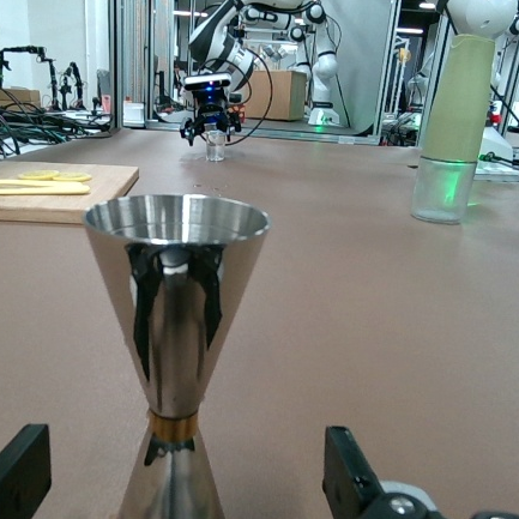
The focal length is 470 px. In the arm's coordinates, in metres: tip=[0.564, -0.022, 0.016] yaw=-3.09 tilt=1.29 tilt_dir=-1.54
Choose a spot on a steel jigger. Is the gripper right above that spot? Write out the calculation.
Steel jigger: at (175, 314)
Spot straight below the gripper: (189, 434)
Error right in the image ~ -0.002 m
Error up in the image ~ -0.036 m, after correcting for the viewing angle (in raw pixels, the point is above the landing spot)
Image right, in the arm's axes = (cos(yaw), sin(yaw)) = (cos(-3.09), sin(-3.09)) = (-0.999, -0.052)
Image up, in the arm's axes = (-sin(yaw), cos(yaw)) = (0.052, -0.999)
Move = error right * image right + error up * image up = -0.002 * (-0.999, -0.052) + (-0.036) * (0.052, -0.999) = (0.000, 0.036) m
Goal = tip + move = (0.564, -0.022) + (0.000, 0.036) = (0.564, 0.014) m
Length of the move = sqrt(0.000**2 + 0.036**2) = 0.036 m
Lined up (within 0.02 m)? 0.036 >= 0.02, so no
